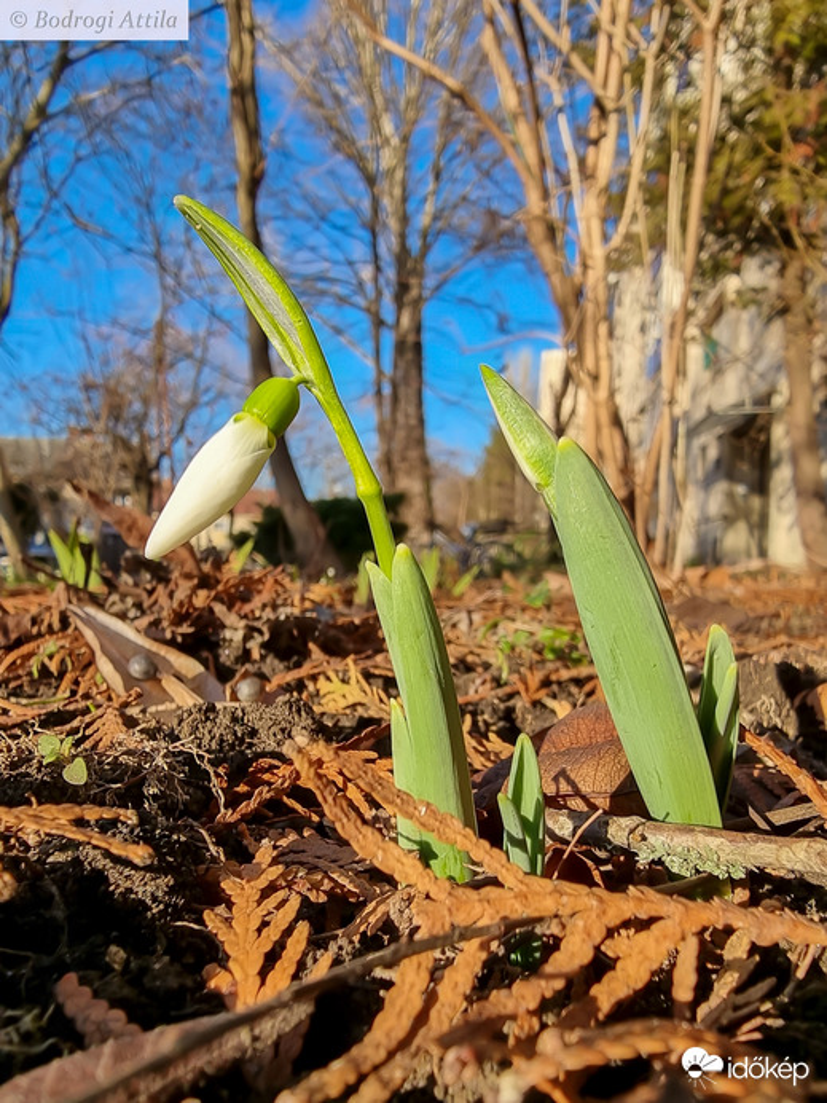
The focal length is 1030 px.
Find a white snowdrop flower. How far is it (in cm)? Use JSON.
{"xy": [225, 466], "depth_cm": 14.2}
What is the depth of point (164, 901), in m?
0.138
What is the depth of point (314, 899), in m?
0.145
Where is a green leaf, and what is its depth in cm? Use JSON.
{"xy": [619, 617], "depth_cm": 13.8}
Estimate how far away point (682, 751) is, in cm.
13.8
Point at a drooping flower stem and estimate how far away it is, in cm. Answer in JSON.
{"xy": [293, 353], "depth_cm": 14.7}
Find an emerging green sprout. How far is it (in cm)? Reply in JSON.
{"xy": [395, 565], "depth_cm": 13.7}
